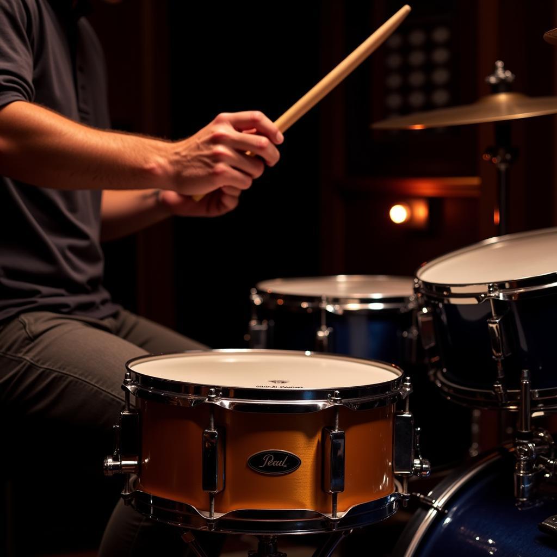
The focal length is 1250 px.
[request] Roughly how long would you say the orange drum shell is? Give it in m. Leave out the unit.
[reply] 0.33
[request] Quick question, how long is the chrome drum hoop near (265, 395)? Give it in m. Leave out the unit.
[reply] 0.37
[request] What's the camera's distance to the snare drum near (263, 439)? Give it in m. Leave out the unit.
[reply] 1.62
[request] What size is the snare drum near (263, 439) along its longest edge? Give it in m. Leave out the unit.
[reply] 0.39
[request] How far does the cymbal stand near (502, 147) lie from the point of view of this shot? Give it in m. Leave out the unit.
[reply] 2.52
